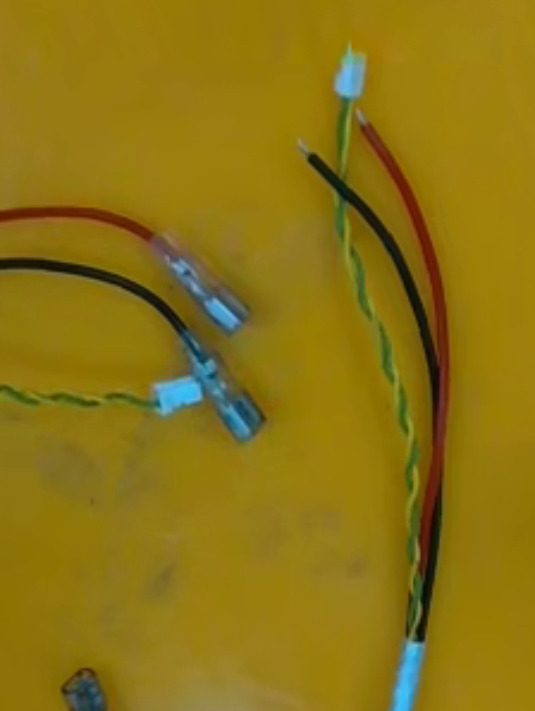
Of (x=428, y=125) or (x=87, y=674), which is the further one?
(x=87, y=674)

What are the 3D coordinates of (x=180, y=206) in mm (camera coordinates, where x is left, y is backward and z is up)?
(15, -166, 26)

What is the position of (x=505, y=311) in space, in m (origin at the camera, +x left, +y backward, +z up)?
(-0.042, -0.167, 0.008)

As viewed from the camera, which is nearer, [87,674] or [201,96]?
[201,96]

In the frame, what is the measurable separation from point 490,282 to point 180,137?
0.196 feet

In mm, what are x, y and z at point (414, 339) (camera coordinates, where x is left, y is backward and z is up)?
(-27, -170, 3)

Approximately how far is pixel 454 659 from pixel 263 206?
9.8 centimetres

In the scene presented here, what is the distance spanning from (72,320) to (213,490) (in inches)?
1.63

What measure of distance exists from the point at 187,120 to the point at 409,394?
0.06 m

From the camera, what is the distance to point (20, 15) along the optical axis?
0.520 ft

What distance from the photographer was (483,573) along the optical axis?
0.18m

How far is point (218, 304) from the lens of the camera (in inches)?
6.47

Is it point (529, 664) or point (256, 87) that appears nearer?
point (256, 87)

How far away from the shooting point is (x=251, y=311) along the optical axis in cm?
17.0

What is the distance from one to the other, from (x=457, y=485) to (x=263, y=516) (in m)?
0.04

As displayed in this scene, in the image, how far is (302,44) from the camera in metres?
0.16

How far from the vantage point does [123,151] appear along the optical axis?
0.537 feet

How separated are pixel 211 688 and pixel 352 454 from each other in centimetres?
5.9

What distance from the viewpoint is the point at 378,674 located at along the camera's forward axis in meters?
0.19

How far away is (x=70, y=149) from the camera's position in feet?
0.54

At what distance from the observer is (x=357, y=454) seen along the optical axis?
176 millimetres
